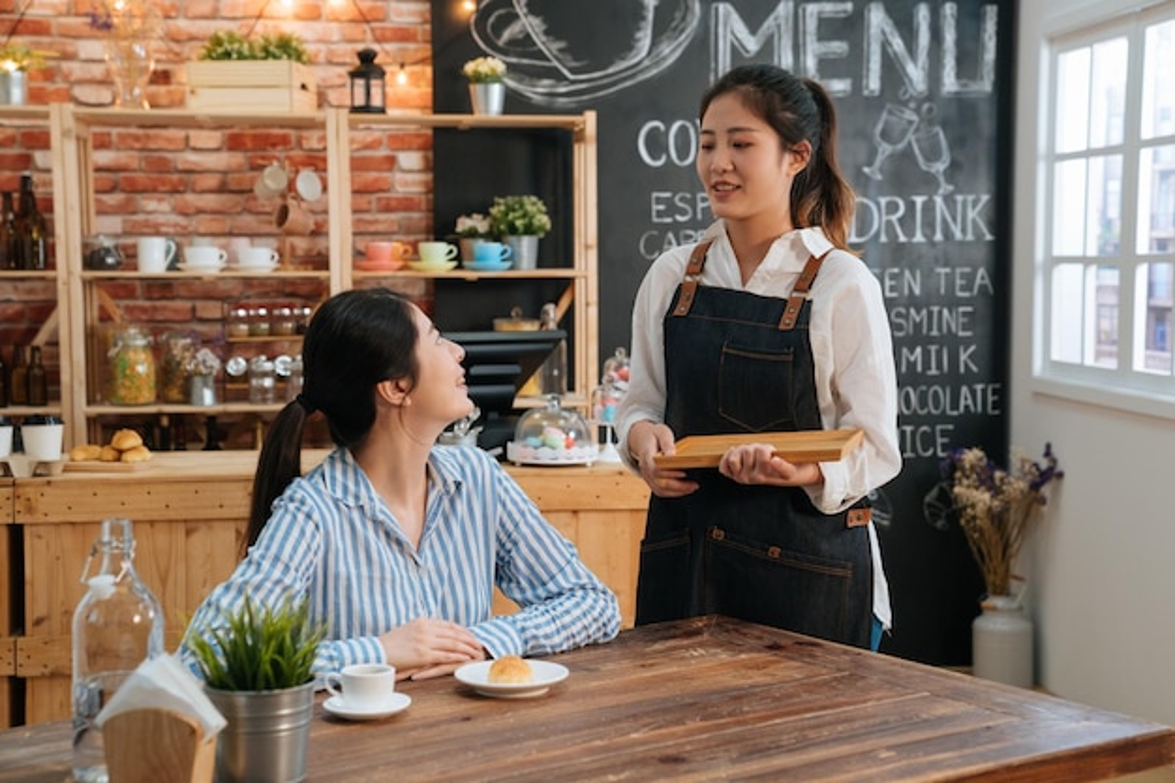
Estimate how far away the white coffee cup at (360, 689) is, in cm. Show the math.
Edges: (326, 686), (394, 686)
True span ≈ 8.4 cm
Apparent span = 394 − 326 = 68 px
Focal length ≈ 1580 px
Depth = focal length × true span ÷ apparent span = 1580 × 8.4 ÷ 68 = 195.2 cm
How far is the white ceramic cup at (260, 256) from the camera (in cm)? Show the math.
Edges: (237, 257), (278, 257)
True span ≈ 12.5 cm
Apparent span = 278 − 237 = 41 px
Depth = focal length × true span ÷ apparent span = 1580 × 12.5 ÷ 41 = 481.7 cm
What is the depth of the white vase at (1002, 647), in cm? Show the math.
Edges: (1004, 596), (1004, 684)
True span ≈ 28.7 cm
Apparent span = 684 − 596 = 88 px
Depth = focal length × true span ÷ apparent span = 1580 × 28.7 ÷ 88 = 515.3 cm
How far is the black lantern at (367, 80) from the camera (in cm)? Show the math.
Edges: (366, 47), (368, 113)
True span ≈ 20.3 cm
Apparent span = √((368 − 366)² + (113 − 47)²) = 66 px
Depth = focal length × true span ÷ apparent span = 1580 × 20.3 ÷ 66 = 486.0 cm
